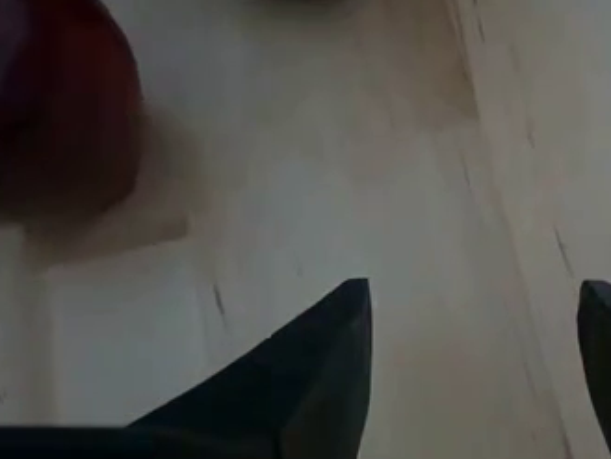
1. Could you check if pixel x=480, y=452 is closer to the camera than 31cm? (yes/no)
yes
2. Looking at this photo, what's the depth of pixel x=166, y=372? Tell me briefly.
Approximately 18.0cm.
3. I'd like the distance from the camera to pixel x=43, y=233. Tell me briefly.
Roughly 19.5cm.
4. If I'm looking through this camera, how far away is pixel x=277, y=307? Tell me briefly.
About 18.0cm from the camera.
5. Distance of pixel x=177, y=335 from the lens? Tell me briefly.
Around 18.2cm.
